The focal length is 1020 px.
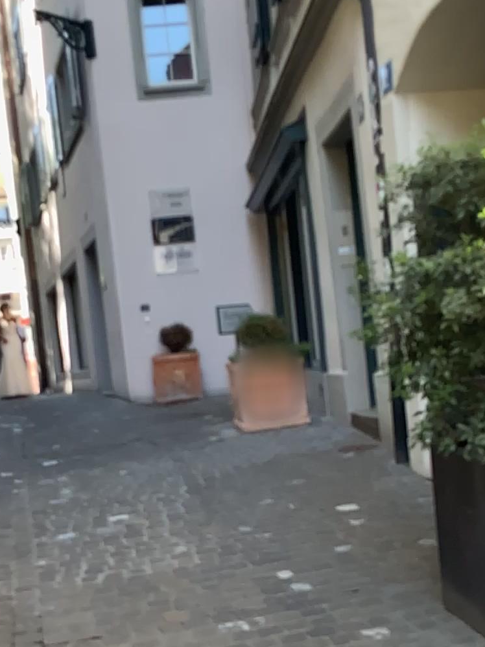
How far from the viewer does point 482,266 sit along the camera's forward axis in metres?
2.95

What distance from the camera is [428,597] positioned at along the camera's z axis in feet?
12.2

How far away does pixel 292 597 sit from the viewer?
3.89 m

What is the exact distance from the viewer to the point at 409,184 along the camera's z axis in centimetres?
346

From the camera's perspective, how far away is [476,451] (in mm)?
3166
